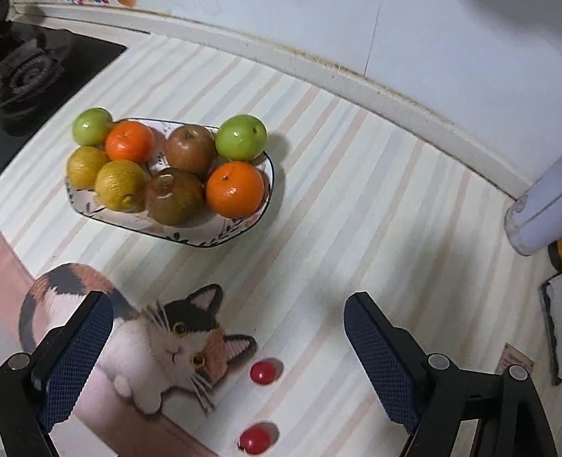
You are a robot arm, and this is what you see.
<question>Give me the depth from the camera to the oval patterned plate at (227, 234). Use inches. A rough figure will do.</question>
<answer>13</answer>
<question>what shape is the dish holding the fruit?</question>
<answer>It's an elongated oval.</answer>
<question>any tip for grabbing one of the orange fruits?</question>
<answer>Grip gently, avoid bumping its neighbours</answer>
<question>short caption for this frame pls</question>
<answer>Plate of fruit near a printed cat</answer>
